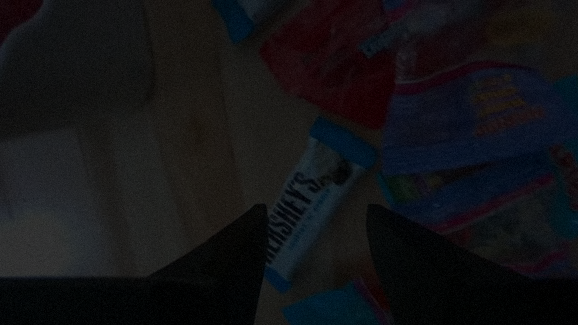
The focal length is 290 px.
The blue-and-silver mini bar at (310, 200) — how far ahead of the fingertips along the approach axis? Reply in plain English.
Projected onto the approach axis, the distance from the fingertips to the blue-and-silver mini bar at (310, 200) comes to 32 millimeters.
